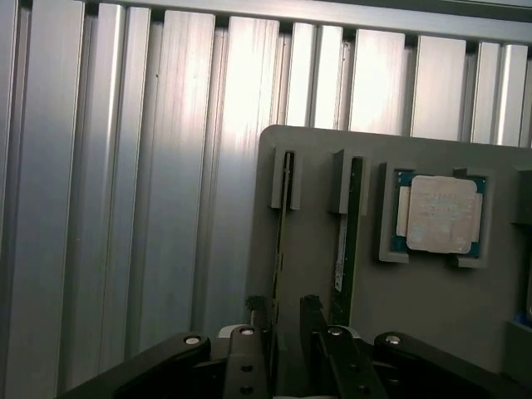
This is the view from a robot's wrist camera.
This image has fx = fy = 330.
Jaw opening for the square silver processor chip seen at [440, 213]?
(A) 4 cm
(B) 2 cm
(A) 4 cm
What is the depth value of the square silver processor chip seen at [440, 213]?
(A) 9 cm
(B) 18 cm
(B) 18 cm
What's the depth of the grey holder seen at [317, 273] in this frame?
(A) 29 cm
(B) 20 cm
(B) 20 cm
